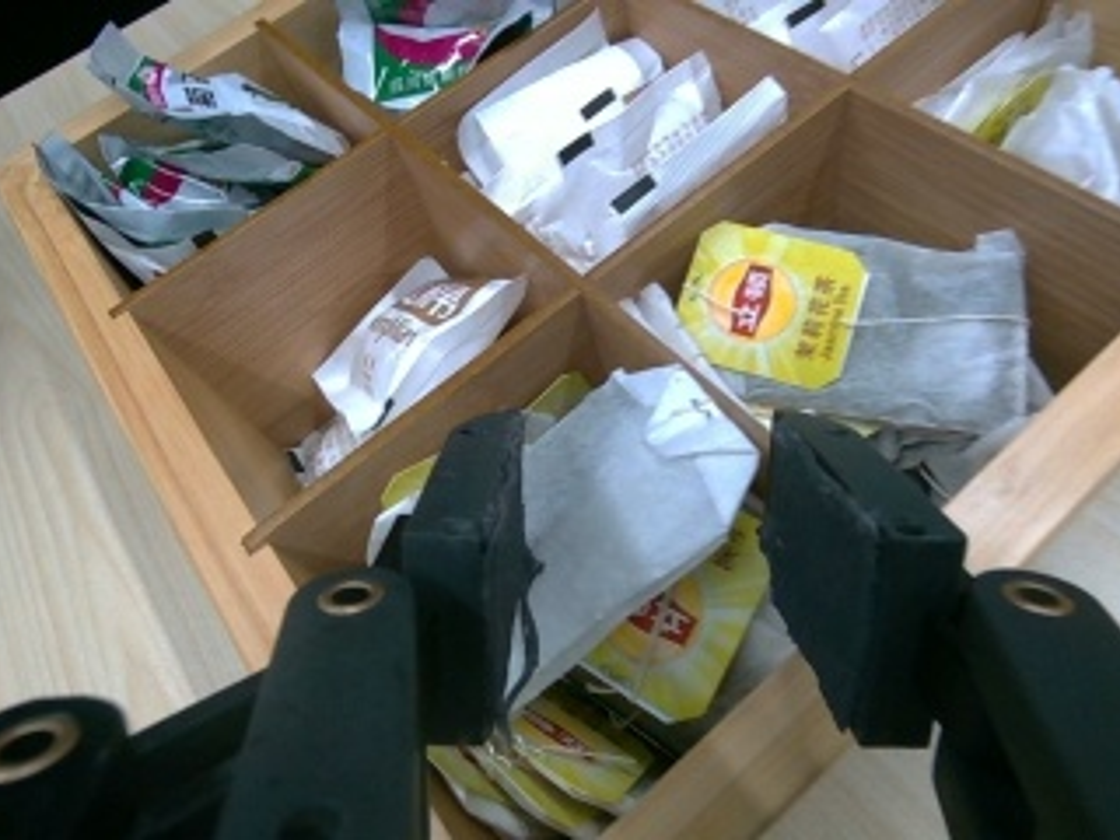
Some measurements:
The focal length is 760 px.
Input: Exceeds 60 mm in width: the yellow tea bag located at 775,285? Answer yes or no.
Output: no
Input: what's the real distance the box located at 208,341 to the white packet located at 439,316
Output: Approximately 56 mm.
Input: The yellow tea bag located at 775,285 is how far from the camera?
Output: About 141 mm from the camera.
